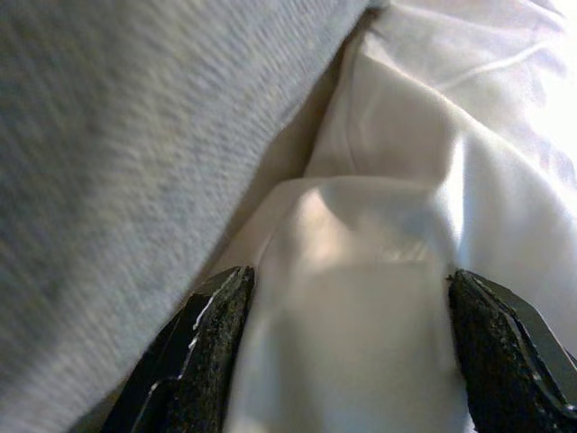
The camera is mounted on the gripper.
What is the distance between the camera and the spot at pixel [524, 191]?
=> 11.7 cm.
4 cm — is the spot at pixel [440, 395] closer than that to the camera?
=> Nope.
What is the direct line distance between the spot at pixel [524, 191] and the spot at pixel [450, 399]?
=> 6.8 cm.
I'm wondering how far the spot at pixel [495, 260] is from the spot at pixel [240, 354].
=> 8.2 cm.
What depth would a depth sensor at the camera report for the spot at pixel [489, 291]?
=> 9.0 cm.
